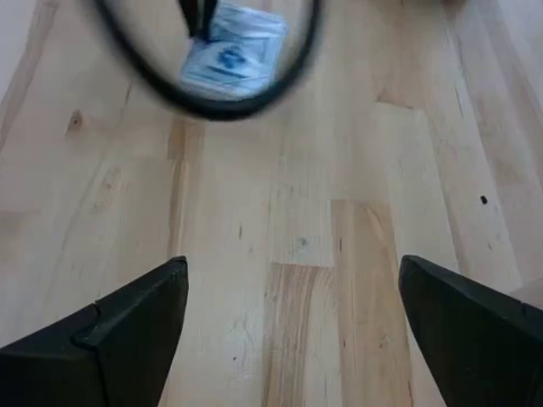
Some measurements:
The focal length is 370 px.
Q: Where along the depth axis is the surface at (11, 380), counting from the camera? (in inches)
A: 1.6 inches
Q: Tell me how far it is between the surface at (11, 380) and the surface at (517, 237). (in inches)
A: 12.0 inches
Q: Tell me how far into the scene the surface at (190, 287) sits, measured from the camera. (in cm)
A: 20.5 centimeters
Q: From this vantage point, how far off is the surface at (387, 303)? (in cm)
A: 22.5 centimeters
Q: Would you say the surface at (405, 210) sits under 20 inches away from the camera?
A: yes
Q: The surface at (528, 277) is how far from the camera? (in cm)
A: 25.3 centimeters
